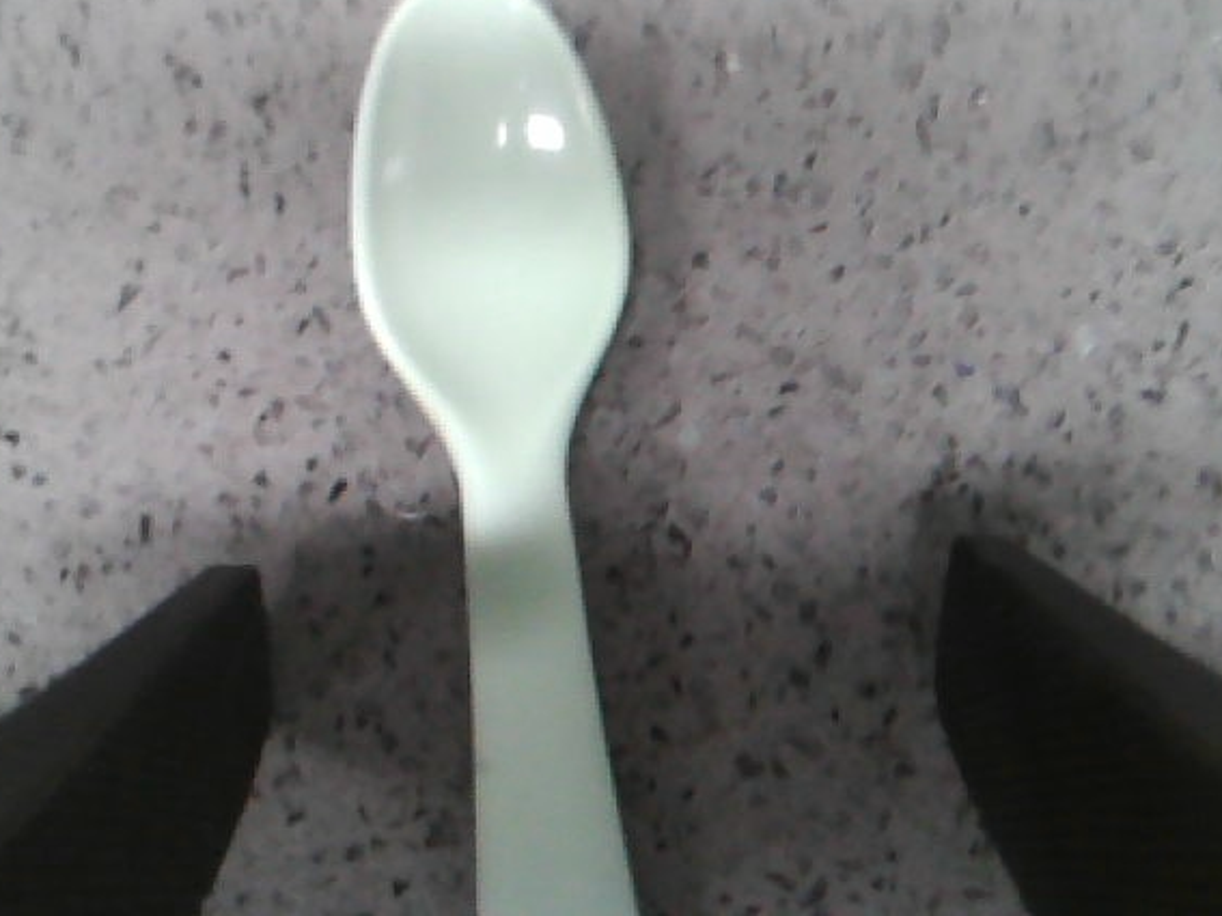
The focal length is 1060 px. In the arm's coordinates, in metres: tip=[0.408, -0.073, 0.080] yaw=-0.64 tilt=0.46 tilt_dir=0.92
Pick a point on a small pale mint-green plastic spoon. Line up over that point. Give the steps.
Small pale mint-green plastic spoon: at (485, 195)
Where the gripper would land: (599, 608)
Error right in the image ≈ -0.014 m
Error up in the image ≈ 0.049 m
Image right, in the arm's axes = (cos(yaw), sin(yaw)) = (cos(-0.64), sin(-0.64)) = (0.802, -0.597)
Image up, in the arm's axes = (-sin(yaw), cos(yaw)) = (0.597, 0.802)
Move = error right × image right + error up × image up = -0.014 × (0.802, -0.597) + 0.049 × (0.597, 0.802) = (0.018, 0.048) m
Target = tip + move = (0.408, -0.073) + (0.018, 0.048) = (0.426, -0.025) m
Length of the move = √(0.018² + 0.048²) = 0.051 m
Lined up already (within 0.02 m)? 0.051 ≥ 0.02, so no
